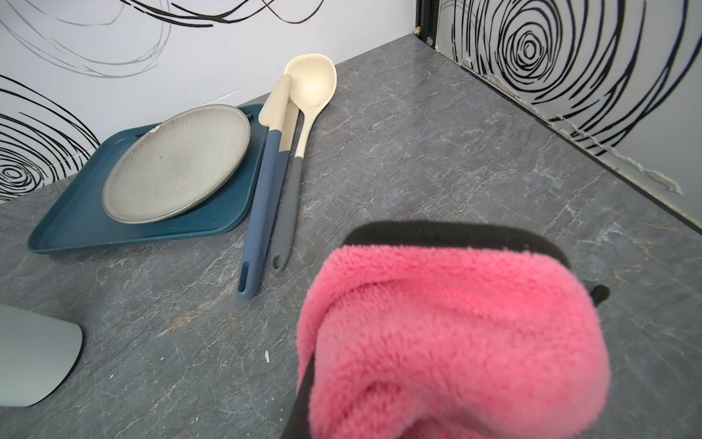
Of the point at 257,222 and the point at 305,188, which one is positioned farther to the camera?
the point at 305,188

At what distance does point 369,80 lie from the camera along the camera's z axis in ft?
1.30

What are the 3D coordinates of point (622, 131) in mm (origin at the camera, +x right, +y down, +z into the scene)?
(283, -86, 277)

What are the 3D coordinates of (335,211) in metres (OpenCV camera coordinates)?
(-0.017, -0.008, 0.271)

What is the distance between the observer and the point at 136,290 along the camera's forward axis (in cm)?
26.0

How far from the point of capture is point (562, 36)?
0.29 meters

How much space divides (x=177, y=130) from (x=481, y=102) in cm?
43.2

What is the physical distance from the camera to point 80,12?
0.32 metres

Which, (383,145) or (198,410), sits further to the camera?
(383,145)

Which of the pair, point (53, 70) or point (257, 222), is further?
point (53, 70)

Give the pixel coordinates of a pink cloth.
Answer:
(477, 345)

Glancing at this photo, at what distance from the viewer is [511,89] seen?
1.259ft

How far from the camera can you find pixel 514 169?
262 millimetres

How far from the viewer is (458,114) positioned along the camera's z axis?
1.046 feet

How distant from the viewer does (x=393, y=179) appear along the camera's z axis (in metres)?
0.28

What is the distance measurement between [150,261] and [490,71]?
20.87 inches

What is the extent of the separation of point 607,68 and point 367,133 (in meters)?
0.25

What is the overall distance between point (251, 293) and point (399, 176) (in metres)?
0.19
